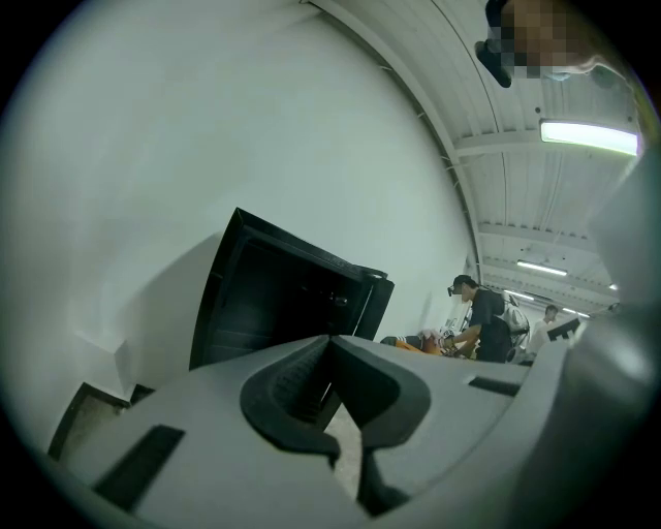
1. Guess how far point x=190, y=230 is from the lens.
The depth is 45.1 cm.
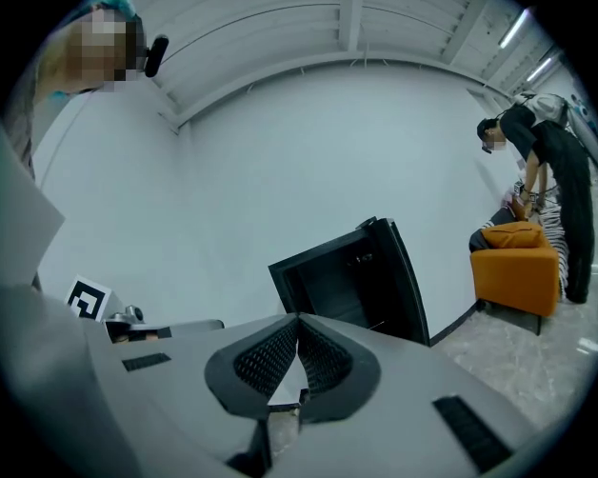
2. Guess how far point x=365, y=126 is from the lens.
The depth is 87.5 cm.
